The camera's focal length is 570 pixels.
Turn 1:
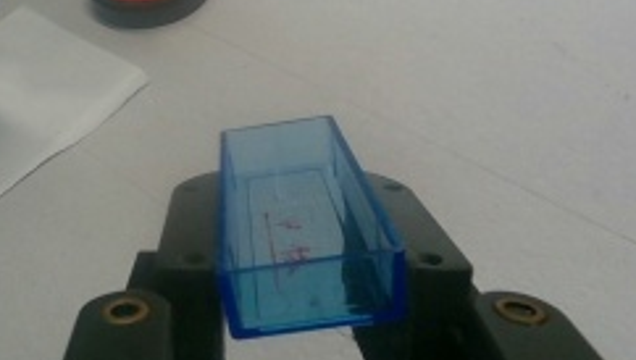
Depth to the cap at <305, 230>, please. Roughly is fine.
Looking through the camera, the cap at <305, 230> is about 88 mm away.
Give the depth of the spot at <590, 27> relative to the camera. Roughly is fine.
The spot at <590, 27> is at a depth of 291 mm.
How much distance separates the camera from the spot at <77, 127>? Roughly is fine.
The spot at <77, 127> appears at a camera distance of 251 mm.
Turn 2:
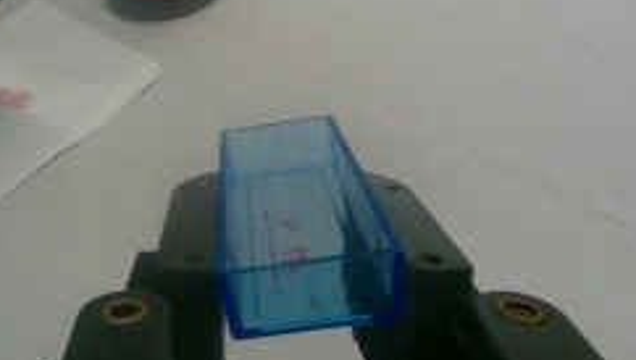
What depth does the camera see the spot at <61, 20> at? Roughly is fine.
The distance between the lens and the spot at <61, 20> is 296 mm.
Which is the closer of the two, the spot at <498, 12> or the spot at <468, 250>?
Of the two, the spot at <498, 12> and the spot at <468, 250>, the one nearest the camera is the spot at <468, 250>.
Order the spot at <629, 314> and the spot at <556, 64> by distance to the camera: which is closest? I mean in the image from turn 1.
The spot at <629, 314> and the spot at <556, 64> differ in depth, and the closer of them is the spot at <629, 314>.
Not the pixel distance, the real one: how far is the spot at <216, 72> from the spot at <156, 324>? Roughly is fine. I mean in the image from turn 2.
The spot at <156, 324> lies at a distance from the spot at <216, 72> of about 218 mm.
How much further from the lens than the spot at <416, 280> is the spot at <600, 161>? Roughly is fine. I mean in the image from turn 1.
The difference in camera distance, the spot at <600, 161> minus the spot at <416, 280>, is 166 mm.
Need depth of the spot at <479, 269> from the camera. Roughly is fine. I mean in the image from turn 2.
Measured from the camera, the spot at <479, 269> is 210 mm away.
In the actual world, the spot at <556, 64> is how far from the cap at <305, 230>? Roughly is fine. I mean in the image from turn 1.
In the real scene, the spot at <556, 64> and the cap at <305, 230> are separated by 225 mm, point to point.
